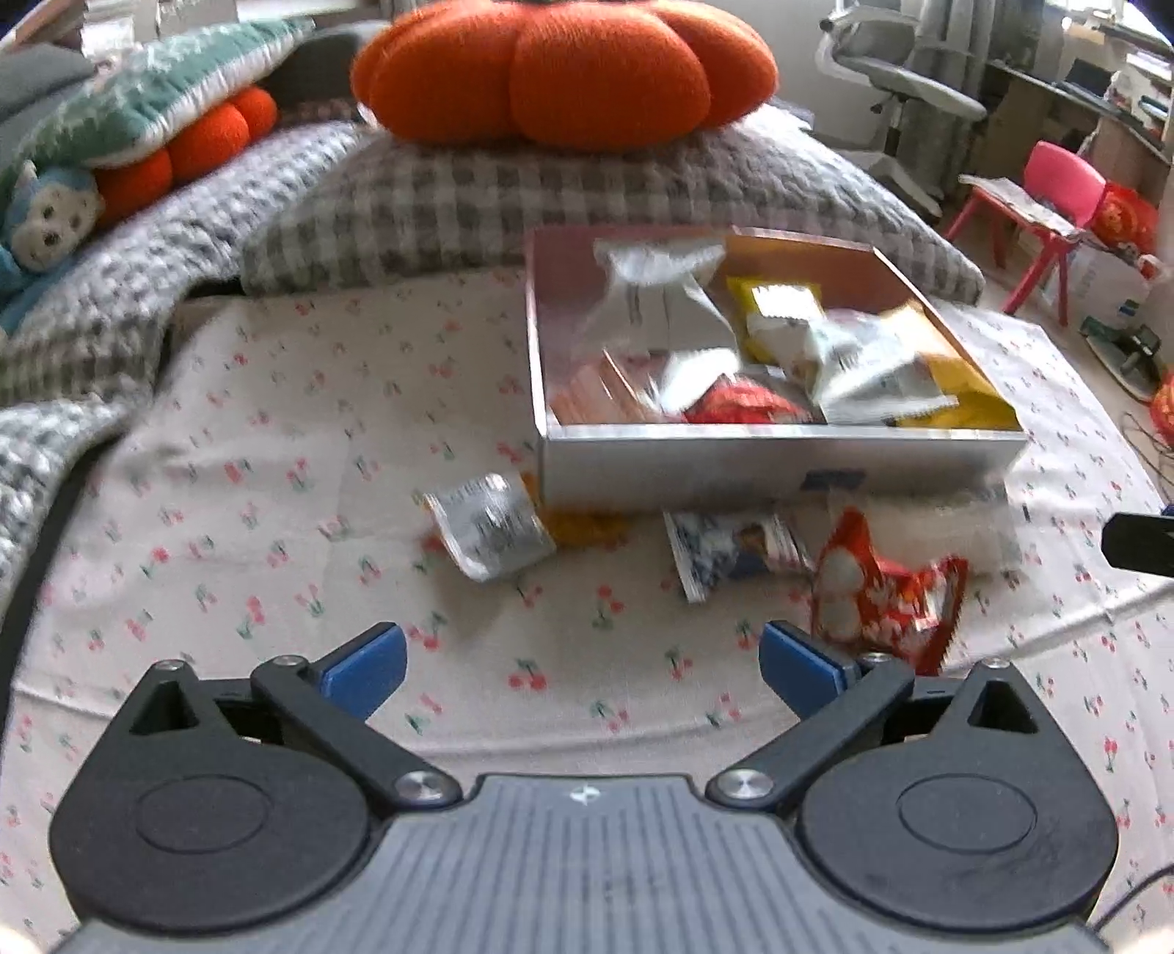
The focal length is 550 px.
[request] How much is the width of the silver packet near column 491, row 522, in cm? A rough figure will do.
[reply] 4 cm
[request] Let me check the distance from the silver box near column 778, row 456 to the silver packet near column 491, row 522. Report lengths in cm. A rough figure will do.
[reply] 12 cm
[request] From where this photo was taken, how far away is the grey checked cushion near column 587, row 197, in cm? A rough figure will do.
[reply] 35 cm
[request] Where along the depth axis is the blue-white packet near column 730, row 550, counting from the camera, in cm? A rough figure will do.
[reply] 21 cm
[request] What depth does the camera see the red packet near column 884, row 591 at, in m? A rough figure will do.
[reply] 0.17 m
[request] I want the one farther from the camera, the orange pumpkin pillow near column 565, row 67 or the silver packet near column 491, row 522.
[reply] The orange pumpkin pillow
